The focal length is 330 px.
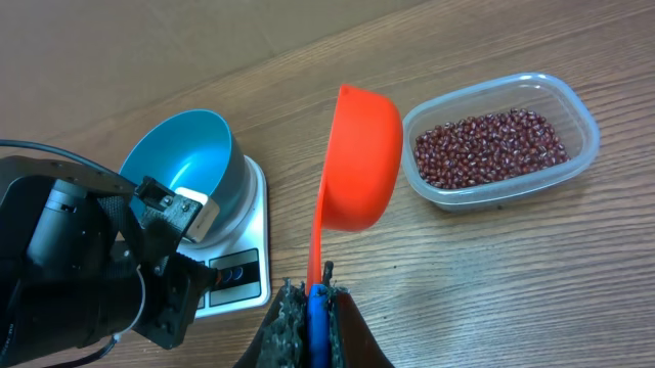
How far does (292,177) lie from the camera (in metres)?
0.452

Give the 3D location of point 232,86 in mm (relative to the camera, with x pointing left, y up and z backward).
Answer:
(166, 175, -600)

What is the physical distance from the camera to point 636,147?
32.4 cm

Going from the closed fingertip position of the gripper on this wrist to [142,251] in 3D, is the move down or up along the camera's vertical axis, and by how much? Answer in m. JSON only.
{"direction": "down", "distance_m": 0.021}

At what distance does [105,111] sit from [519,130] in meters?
0.737

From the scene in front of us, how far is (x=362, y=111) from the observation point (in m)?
0.121

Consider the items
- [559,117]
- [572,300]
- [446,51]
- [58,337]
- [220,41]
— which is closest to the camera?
[58,337]

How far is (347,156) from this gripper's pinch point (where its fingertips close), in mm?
49

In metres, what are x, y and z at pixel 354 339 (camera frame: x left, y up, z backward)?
(-0.006, -0.030, -0.063)

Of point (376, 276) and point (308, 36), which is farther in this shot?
point (308, 36)

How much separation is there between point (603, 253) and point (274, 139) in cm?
40.3

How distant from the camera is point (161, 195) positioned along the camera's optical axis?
297mm

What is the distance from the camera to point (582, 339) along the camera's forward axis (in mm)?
269

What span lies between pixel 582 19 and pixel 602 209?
0.265 meters

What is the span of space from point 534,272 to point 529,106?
165mm

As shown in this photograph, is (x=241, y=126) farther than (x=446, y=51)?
Yes

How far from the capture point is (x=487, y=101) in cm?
34.1

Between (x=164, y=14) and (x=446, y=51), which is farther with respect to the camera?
(x=164, y=14)

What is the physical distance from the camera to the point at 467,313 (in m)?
0.306

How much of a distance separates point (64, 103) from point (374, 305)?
2.302 feet

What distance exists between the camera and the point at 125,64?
0.589 metres

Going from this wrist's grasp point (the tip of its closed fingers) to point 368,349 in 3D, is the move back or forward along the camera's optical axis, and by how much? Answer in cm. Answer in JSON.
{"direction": "back", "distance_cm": 3.5}

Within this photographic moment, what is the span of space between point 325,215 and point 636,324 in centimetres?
30.3

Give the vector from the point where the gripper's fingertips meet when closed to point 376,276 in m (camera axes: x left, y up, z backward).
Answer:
(-0.054, -0.064, -0.255)

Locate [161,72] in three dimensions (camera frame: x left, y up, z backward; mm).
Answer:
(302, 205, -611)

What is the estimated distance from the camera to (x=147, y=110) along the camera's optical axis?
0.655 m

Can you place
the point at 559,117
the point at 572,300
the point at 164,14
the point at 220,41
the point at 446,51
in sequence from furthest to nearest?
the point at 220,41, the point at 164,14, the point at 446,51, the point at 559,117, the point at 572,300
